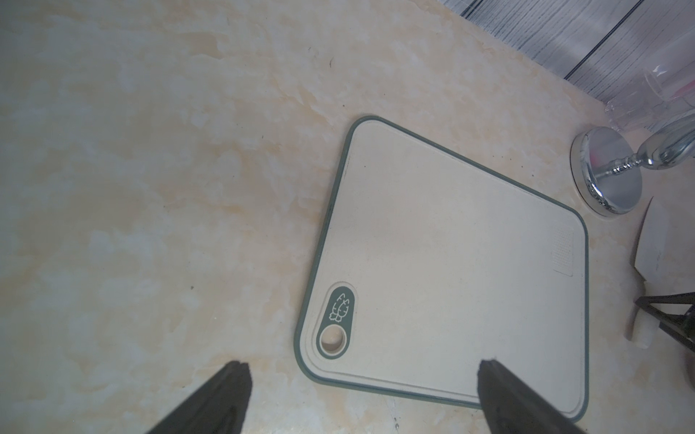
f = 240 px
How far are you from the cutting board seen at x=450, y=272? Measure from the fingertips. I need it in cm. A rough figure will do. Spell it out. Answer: Twenty-three centimetres
